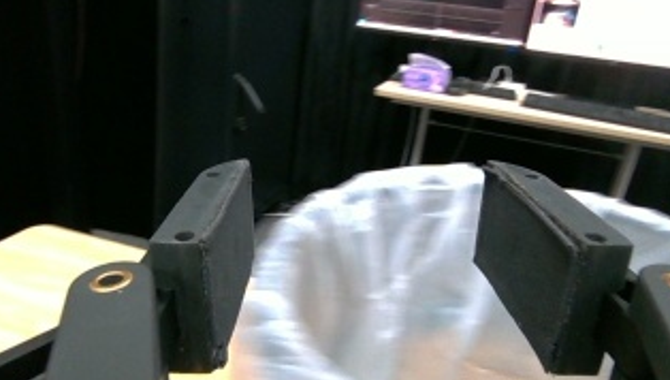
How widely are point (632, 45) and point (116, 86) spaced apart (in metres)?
1.620

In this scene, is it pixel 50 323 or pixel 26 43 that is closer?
pixel 50 323

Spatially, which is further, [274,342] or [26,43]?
[26,43]

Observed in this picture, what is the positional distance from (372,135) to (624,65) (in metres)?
0.972

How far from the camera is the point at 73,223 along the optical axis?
5.029 feet

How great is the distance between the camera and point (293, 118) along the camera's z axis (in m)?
2.076

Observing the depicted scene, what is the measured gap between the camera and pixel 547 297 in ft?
0.251

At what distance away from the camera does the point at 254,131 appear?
174.9cm

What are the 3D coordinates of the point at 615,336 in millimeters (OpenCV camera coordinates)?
(41, 21, 68)

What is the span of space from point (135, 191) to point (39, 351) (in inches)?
65.04

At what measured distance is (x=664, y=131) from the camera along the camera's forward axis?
1.238 meters

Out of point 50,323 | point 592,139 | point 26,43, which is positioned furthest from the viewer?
point 592,139

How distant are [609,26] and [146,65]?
1.451 meters

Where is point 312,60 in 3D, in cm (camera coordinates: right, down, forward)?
(-10.0, -57.5, 205.2)

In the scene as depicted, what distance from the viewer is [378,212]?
0.236 meters

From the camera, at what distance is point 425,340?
0.271 metres

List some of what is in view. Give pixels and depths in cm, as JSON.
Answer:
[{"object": "bin liner", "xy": [389, 289], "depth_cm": 24.8}]

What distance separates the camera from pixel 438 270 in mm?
260
